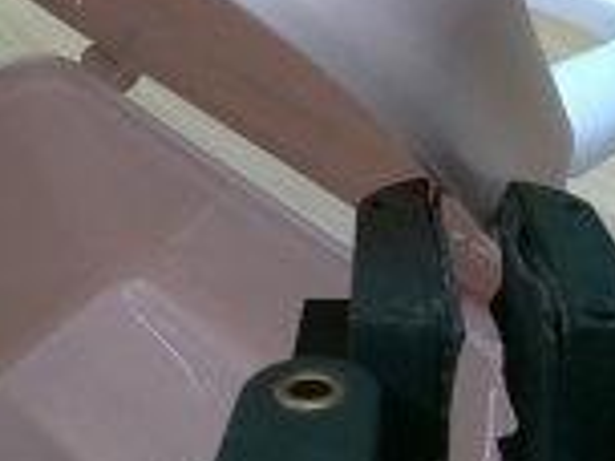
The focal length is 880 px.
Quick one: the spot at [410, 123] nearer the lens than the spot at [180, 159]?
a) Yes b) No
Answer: a
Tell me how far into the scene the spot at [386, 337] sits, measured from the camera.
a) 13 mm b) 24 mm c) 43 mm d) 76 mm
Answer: d
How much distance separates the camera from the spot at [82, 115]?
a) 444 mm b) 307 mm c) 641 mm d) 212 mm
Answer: b
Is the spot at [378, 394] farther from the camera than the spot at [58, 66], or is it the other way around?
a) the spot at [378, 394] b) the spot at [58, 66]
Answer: b
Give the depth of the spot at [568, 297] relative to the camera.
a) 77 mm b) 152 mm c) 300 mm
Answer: a
